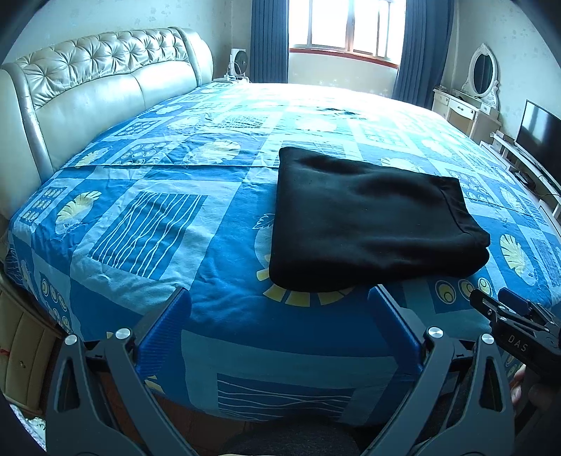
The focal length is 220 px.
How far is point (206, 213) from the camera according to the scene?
0.28 meters

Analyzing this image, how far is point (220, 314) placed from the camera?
186mm

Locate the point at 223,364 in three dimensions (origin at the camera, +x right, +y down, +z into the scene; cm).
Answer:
(-5.4, 13.3, 17.2)

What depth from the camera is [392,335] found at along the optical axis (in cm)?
7.9

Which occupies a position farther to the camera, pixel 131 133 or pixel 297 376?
pixel 131 133

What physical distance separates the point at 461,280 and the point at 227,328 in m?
0.29

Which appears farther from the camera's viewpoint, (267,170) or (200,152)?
(200,152)

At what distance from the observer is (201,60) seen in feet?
3.91

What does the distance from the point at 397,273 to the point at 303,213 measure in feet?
0.36

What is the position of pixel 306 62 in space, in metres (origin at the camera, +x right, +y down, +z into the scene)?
(0.373, -2.261, 2.347)

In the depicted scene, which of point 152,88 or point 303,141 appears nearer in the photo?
point 303,141

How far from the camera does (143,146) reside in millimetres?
494

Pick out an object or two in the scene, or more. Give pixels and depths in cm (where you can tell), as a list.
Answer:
- padded beige headboard (87, 91)
- TV (540, 129)
- black pants (368, 218): 21.8 cm
- blue patterned bed sheet (168, 224): 26.8 cm

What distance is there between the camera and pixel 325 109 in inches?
29.11

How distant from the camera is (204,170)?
38.3cm

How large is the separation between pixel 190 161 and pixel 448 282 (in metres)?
0.49

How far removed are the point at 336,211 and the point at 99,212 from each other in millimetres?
380

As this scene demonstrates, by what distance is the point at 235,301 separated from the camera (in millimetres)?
194
